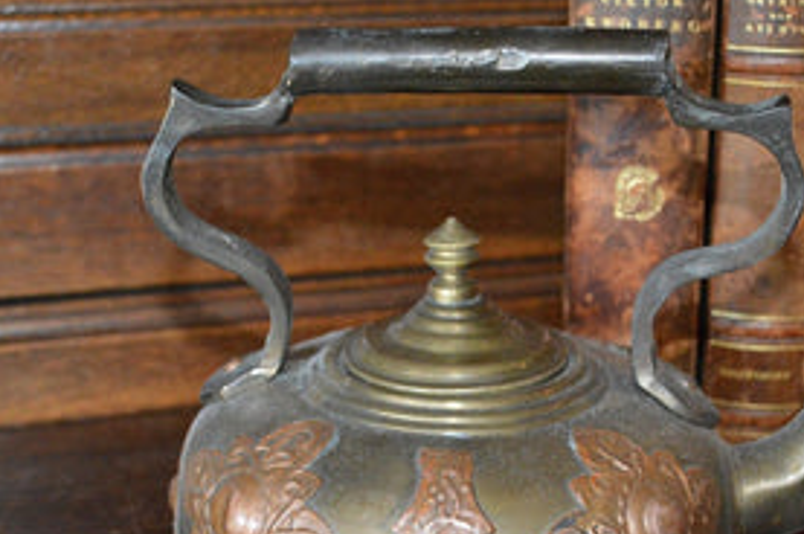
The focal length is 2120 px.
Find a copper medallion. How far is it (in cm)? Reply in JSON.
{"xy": [631, 532], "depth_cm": 66.3}
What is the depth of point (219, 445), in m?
0.695
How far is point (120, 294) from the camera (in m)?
0.926
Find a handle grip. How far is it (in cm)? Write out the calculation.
Location: (474, 74)
Edges: (155, 143), (799, 166)
Size in the image = sqrt((799 - 155)^2 + (166 - 143)^2) = 644 px
Physical size: about 20.4 cm
Depth = focal length * physical size / size in the image = 2120 * 20.4 / 644 = 67.2 cm
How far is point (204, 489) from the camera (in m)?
0.689
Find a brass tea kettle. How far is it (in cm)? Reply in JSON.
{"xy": [486, 459], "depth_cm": 66.5}
